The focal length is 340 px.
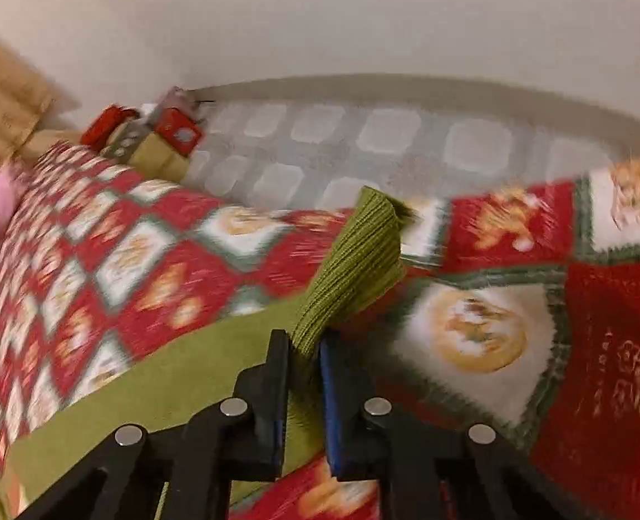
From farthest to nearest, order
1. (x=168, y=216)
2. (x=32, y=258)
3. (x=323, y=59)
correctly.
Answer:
(x=323, y=59) > (x=32, y=258) > (x=168, y=216)

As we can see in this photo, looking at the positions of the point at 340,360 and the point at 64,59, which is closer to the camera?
the point at 340,360

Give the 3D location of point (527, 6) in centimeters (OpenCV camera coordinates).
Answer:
(46.2, -54.0, 48.4)

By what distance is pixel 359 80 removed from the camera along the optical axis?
101.5 centimetres

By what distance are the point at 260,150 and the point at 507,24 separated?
967 millimetres

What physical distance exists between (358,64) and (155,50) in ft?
3.555

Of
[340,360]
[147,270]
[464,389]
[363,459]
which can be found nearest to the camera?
[363,459]

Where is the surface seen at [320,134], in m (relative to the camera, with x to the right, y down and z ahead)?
(0.006, -0.437, 1.143)

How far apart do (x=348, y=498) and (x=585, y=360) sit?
0.121m

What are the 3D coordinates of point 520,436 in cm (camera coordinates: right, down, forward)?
(8.7, 7.5, 11.4)

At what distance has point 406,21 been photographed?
708 millimetres

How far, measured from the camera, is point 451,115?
93.2 centimetres

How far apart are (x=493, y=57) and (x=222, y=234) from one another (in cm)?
82.3

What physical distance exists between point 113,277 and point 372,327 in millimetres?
250

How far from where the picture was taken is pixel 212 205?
314 mm

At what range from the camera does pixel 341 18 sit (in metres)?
0.795

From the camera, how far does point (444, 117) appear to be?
94.1cm

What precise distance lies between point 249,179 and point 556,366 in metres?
1.188

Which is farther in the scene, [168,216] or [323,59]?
[323,59]

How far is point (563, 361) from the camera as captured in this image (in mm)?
122

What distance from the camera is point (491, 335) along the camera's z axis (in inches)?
5.81

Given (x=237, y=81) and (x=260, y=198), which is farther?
(x=237, y=81)

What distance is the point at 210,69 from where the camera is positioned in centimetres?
132.5
